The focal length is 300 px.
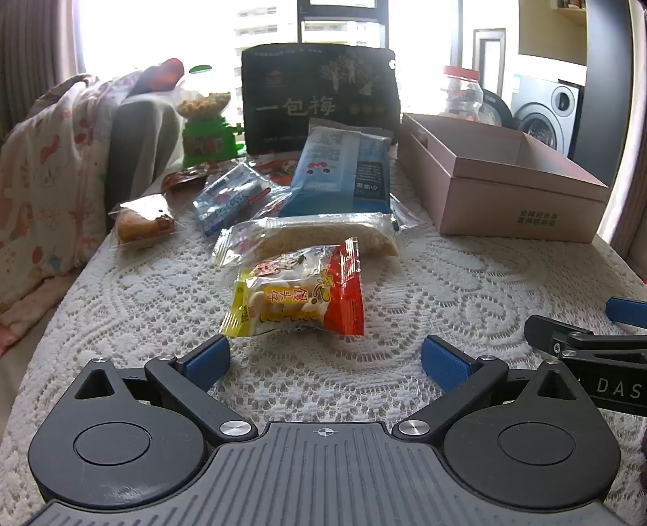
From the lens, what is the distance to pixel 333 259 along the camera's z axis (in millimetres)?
180

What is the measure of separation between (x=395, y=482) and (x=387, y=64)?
0.503m

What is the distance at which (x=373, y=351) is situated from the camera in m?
0.152

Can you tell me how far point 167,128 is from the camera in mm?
368

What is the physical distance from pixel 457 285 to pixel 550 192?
137mm

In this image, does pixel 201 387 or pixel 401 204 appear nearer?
pixel 201 387

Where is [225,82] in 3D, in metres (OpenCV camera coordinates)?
(-0.141, -0.262, 0.354)

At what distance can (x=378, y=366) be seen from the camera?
0.474ft

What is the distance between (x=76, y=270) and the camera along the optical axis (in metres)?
0.301

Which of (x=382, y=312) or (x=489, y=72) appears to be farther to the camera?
(x=489, y=72)

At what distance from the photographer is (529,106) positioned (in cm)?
136.8

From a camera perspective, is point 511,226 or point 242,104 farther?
point 242,104

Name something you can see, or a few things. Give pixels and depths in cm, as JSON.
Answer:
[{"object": "blue pack", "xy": [338, 174], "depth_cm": 25.3}, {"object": "green candy dispenser", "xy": [206, 126], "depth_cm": 36.0}, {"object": "red-and-yellow snack", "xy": [299, 302], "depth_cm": 15.6}, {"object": "small blue-and-white packet", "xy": [231, 198], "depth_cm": 24.8}, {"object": "black bag", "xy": [320, 101], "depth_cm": 38.7}, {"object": "wrapped cake", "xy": [144, 225], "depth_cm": 22.3}]

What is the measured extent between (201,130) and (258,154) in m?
0.090

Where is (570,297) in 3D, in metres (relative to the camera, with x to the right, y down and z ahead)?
(0.188, 0.023, 0.174)

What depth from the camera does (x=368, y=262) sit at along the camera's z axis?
21.1cm

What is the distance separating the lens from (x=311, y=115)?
392 millimetres

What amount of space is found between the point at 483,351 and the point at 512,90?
87.89 inches
